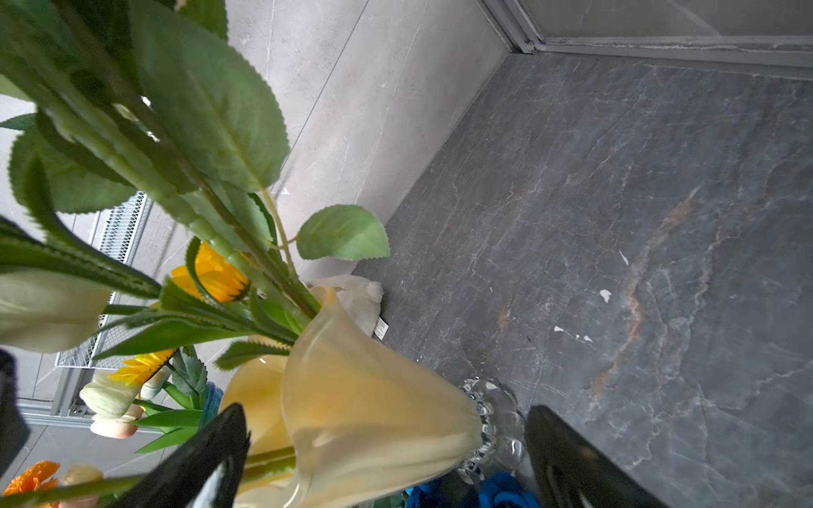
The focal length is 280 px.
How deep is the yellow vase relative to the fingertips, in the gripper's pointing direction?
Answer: 1.6 inches.
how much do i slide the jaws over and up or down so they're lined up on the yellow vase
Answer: 0.3 inches to the left, then 2.5 inches down.
